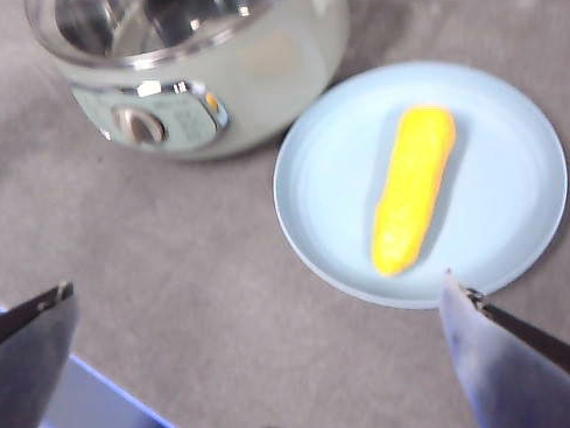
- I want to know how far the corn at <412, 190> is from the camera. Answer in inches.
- Roughly 14.0 in from the viewpoint.
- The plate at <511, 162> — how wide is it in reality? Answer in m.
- Approximately 0.199 m.
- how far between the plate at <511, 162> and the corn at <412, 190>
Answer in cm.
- Close to 8.2 cm.
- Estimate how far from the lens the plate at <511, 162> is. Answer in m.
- It's about 0.377 m away.
